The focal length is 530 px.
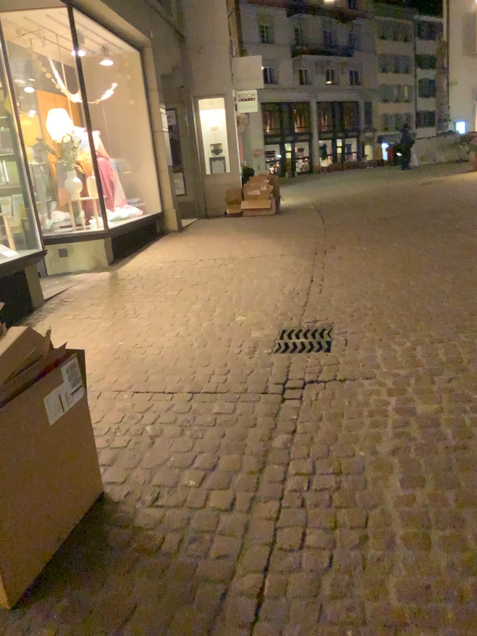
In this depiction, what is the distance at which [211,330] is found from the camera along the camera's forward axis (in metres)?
3.81

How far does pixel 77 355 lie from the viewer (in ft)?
6.49

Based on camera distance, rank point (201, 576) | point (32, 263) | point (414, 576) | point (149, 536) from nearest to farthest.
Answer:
point (414, 576)
point (201, 576)
point (149, 536)
point (32, 263)

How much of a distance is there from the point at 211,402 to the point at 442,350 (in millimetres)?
1338

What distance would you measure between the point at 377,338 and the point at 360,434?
1122 millimetres

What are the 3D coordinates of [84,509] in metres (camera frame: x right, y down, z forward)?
(-0.59, 0.76, 2.02)

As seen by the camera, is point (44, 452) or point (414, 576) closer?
point (414, 576)

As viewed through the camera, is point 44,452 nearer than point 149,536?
Yes

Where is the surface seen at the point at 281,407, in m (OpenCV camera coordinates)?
(0.22, 0.49, 2.67)

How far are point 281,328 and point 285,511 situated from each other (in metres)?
1.89

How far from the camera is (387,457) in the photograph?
2.13m

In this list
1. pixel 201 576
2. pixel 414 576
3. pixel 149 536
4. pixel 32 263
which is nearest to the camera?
pixel 414 576

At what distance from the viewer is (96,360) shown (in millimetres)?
3467

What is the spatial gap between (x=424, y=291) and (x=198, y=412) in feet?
7.39

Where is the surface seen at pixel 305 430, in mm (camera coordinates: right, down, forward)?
(316, 551, 2445)

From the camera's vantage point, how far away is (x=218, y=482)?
2.16 m

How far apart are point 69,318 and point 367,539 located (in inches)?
129

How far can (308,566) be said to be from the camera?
1683mm

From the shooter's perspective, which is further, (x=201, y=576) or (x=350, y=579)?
(x=201, y=576)

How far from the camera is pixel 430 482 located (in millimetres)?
1951

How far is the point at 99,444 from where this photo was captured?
245 cm

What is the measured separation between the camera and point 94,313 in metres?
4.46

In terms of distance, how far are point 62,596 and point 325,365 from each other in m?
1.85
